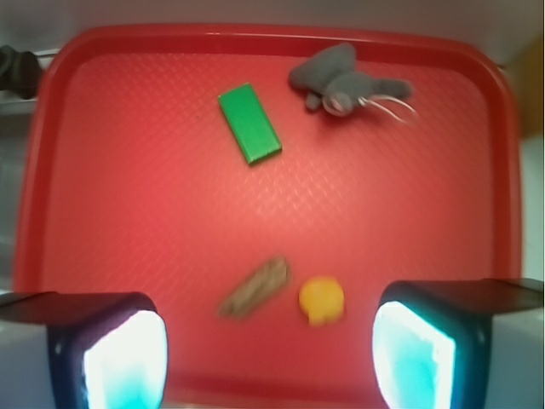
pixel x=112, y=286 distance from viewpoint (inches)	9
